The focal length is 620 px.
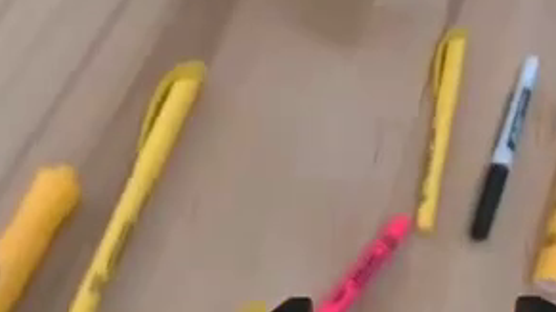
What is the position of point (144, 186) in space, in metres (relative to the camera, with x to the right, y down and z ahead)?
(-0.057, 0.014, 0.280)

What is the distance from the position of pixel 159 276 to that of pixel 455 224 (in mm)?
156

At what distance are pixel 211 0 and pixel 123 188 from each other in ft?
0.375

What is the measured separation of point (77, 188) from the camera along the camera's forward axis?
0.270 meters

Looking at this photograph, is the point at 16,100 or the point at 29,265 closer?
the point at 29,265

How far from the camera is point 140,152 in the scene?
290 mm

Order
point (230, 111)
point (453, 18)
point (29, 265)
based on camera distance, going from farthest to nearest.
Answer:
1. point (453, 18)
2. point (230, 111)
3. point (29, 265)

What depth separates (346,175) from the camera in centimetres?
31.9

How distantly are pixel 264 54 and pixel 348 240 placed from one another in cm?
10.7

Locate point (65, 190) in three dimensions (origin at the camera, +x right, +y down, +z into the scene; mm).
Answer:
(-85, 15, 264)

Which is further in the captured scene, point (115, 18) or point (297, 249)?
point (115, 18)

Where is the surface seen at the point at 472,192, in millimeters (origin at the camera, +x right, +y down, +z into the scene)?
(109, 20, 336)

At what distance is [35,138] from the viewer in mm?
284

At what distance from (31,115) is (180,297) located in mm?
102

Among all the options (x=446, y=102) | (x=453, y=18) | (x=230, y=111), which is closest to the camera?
(x=230, y=111)

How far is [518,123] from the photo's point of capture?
357 mm

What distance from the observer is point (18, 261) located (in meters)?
0.248

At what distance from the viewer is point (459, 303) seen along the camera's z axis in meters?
0.305

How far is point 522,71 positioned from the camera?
0.380m

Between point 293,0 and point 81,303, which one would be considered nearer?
point 81,303

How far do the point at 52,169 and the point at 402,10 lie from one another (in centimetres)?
21.9

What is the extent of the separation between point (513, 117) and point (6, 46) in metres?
0.267

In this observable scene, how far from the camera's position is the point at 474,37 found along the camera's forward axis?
0.384 meters
